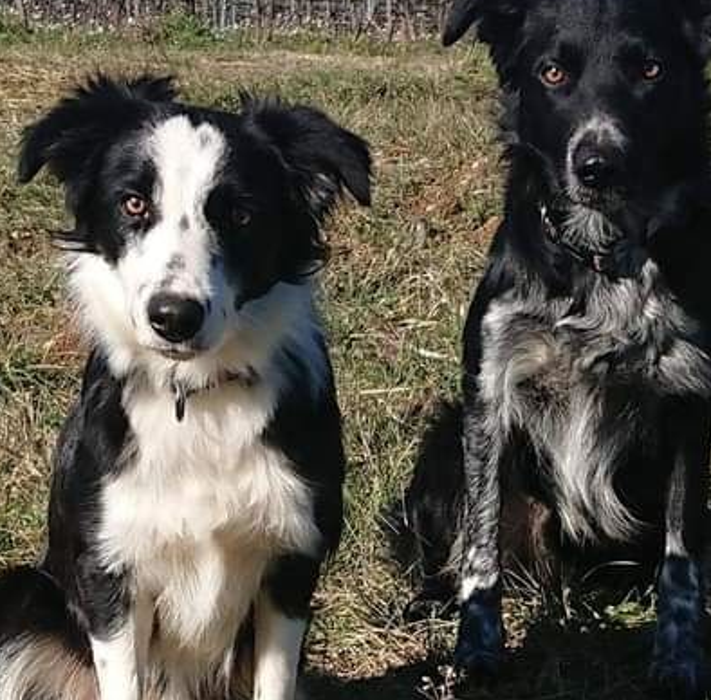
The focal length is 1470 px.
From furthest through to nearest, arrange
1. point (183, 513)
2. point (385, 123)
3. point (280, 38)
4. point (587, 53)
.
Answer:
point (280, 38)
point (385, 123)
point (587, 53)
point (183, 513)

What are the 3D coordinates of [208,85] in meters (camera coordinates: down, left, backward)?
(-1.79, 0.99, -10.06)

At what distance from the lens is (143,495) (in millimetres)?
3049

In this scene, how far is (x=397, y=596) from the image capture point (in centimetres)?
463

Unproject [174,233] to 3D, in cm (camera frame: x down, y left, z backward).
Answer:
(-23, 36, -294)

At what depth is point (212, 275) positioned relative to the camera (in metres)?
2.91

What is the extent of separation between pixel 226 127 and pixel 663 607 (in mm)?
1889

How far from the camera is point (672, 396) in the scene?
161 inches

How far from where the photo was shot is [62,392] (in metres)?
6.06

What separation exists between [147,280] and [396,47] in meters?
12.9

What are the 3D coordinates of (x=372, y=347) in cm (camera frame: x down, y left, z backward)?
(-1, -8, -648)

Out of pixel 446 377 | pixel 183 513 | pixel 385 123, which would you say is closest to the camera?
pixel 183 513

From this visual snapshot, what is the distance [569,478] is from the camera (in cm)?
427

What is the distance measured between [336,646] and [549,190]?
1.47 metres

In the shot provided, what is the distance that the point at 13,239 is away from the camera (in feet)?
24.4

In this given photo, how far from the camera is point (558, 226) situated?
13.7 ft

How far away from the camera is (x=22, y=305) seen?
269 inches

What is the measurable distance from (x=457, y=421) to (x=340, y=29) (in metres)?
19.3

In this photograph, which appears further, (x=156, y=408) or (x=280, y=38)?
(x=280, y=38)

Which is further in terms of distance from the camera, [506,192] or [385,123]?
[385,123]

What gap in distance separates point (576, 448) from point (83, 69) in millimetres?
7704

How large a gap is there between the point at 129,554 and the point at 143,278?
59cm

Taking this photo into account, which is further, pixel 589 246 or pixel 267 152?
pixel 589 246
